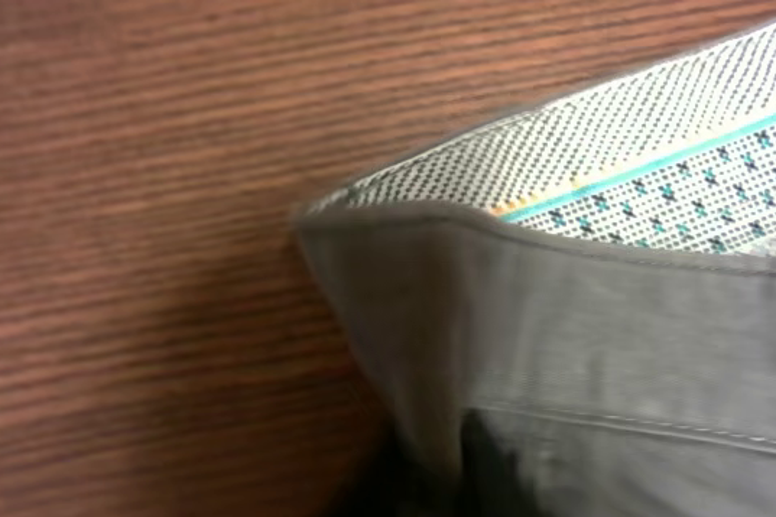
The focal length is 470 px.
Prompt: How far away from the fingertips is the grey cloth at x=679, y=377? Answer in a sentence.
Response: Measured at the fingertips, my distance to the grey cloth is 5 cm.

